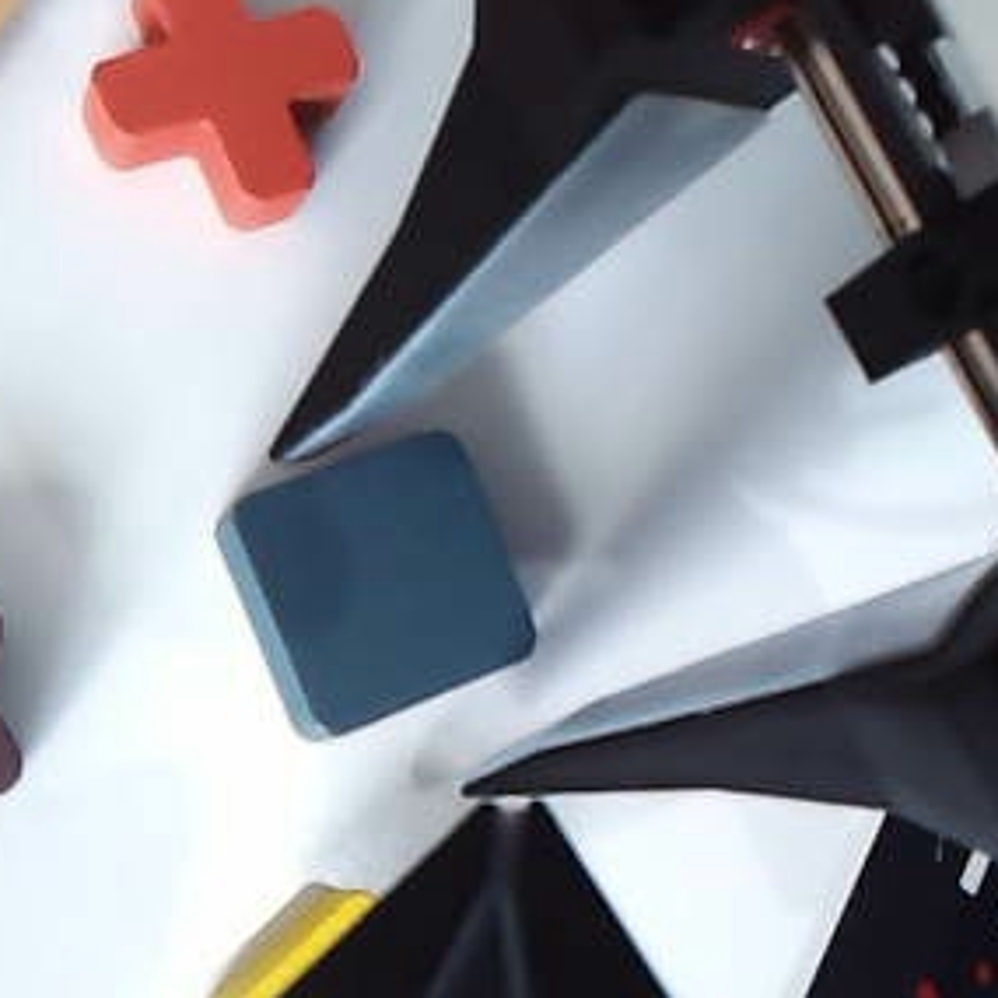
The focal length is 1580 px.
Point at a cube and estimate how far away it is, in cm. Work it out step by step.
Location: (379, 586)
Opposite edges: (257, 629), (504, 529)
Size in pixels = sqrt((504 - 257)^2 + (629 - 529)^2) = 266 px
Actual size: about 3.8 cm
Depth = focal length * actual size / size in pixels = 1580 * 3.8 / 266 = 22.6 cm
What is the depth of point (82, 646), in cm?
21.2
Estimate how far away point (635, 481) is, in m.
0.253
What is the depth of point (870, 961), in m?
0.270
